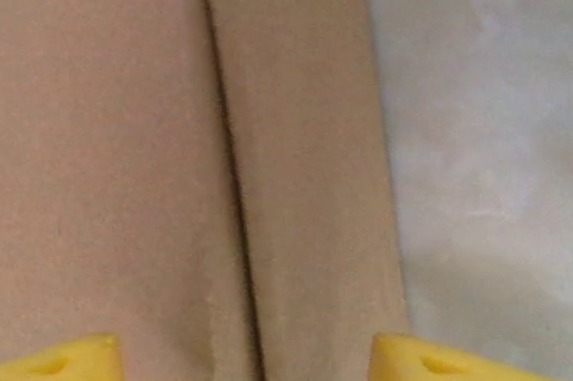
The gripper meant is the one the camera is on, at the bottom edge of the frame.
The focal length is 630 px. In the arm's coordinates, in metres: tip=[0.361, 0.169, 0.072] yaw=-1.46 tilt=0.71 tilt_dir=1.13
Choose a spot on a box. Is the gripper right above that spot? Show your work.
Box: at (103, 45)
Spot straight below the gripper: (305, 326)
Error right in the image: about -0.033 m
Error up in the image: about 0.048 m
Image right, in the arm's axes = (cos(yaw), sin(yaw)) = (cos(-1.46), sin(-1.46)) = (0.111, -0.994)
Image up, in the arm's axes = (-sin(yaw), cos(yaw)) = (0.994, 0.111)
Move = error right * image right + error up * image up = -0.033 * (0.111, -0.994) + 0.048 * (0.994, 0.111) = (0.044, 0.038) m
Target = tip + move = (0.361, 0.169) + (0.044, 0.038) = (0.405, 0.207) m
Length of the move = sqrt(0.044^2 + 0.038^2) = 0.058 m
Lined up (within 0.02 m)? 0.058 >= 0.02, so no
